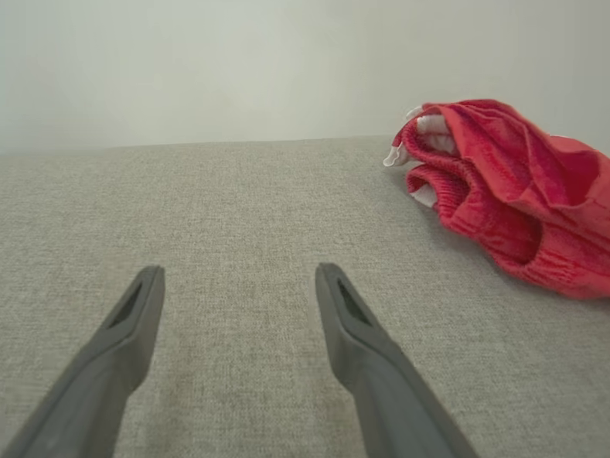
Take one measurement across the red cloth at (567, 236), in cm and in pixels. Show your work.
Physical size ≈ 5.5 cm
Edges: (543, 285), (607, 158)
Size in pixels = √((607 − 543)² + (285 − 158)²) = 142 px
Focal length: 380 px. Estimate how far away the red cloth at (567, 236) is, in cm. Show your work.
Distance from the camera = focal length × physical size / size in pixels = 380 × 5.5 / 142 = 14.7 cm
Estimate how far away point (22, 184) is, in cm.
26.5
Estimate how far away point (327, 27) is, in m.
0.444
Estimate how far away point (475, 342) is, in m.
0.148
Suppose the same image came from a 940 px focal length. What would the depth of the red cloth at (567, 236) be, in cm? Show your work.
Distance from the camera = focal length × physical size / size in pixels = 940 × 5.5 / 142 = 36.4 cm
